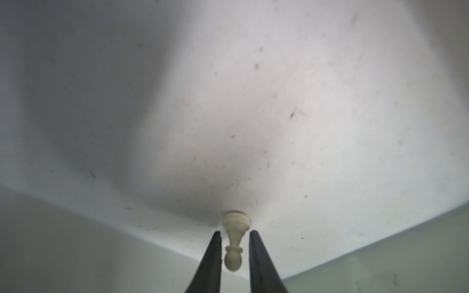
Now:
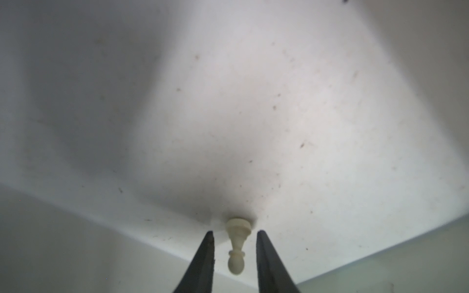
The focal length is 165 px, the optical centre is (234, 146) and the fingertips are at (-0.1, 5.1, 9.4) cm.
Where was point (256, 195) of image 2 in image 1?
[243, 178]
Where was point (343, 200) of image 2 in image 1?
[341, 181]
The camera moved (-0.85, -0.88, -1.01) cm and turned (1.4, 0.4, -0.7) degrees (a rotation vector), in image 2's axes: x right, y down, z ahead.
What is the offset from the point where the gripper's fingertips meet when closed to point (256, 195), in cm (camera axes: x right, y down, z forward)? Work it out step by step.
Same point in image 1: (243, 178)
Lens distortion: small
Corrected for the turn = (243, 178) rotated by (-1.4, -0.4, 0.7) degrees = (241, 182)
Parallax in x = 241 - 256 = -15 px
Pixels from centre = 241 - 234 = 7 px
Depth = (focal length * move right - pixels from centre * move ahead) / parallax = (165 * (-0.85) - 7 * (-1.01)) / (-15) = (-140.25 - (-7.07)) / (-15) = -133.18 / (-15) = 8.9 cm
Right of the camera = (x - centre x) * depth / focal length = (256 - 234) * 8.9 / 165 = 1.2 cm
Down from the camera = (y - centre y) * depth / focal length = (195 - 146) * 8.9 / 165 = 2.6 cm
Offset = (right, down, depth) - fingertips = (1.2, 2.6, 8.9) - (-0.1, 5.1, 9.4) = (1.3, -2.5, -0.5) cm
Between the fingers? no
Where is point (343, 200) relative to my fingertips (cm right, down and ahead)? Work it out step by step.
Same point in image 1: (341, 181)
Lens distortion: small, but non-square pixels can throw off triangulation
Estimated depth: about 8.9 cm
Right of the camera: about 5.9 cm
Down from the camera: about 2.7 cm
Offset = (right, down, depth) - fingertips = (5.9, 2.7, 8.9) - (-0.1, 5.1, 9.4) = (6.0, -2.4, -0.5) cm
Between the fingers? no
